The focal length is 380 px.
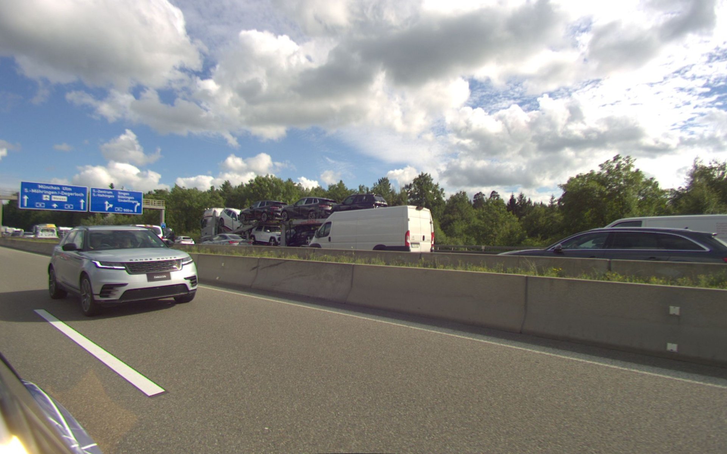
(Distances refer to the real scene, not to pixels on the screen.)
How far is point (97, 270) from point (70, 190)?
235ft

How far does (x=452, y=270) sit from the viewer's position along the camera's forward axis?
6.39m

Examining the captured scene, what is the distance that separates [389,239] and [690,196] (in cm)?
2662

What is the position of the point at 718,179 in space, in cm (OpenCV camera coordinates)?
(2647, -334, 2775)

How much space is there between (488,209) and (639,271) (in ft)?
122

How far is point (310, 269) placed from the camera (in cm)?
875

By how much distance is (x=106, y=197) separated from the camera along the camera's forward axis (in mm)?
68949

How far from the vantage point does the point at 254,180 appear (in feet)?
212

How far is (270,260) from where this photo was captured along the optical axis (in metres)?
9.82

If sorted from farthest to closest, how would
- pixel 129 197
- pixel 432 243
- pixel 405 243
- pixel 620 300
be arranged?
1. pixel 129 197
2. pixel 432 243
3. pixel 405 243
4. pixel 620 300

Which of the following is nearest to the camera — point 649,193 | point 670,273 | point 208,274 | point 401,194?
point 670,273

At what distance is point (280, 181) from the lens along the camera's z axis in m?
65.8

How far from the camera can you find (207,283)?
11398mm

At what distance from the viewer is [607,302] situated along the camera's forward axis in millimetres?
4873

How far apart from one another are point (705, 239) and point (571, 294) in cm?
338

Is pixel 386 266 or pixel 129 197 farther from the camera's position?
pixel 129 197

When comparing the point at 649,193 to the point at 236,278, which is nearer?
the point at 236,278

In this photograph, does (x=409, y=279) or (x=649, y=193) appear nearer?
(x=409, y=279)

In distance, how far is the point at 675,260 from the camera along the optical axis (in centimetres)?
543

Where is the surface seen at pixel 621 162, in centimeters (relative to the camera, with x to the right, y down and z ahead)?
(2130, -501, 3052)

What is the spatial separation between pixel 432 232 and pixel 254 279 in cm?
843

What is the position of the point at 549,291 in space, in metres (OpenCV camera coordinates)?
(2.73, 0.90, 5.37)

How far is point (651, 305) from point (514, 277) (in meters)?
1.64
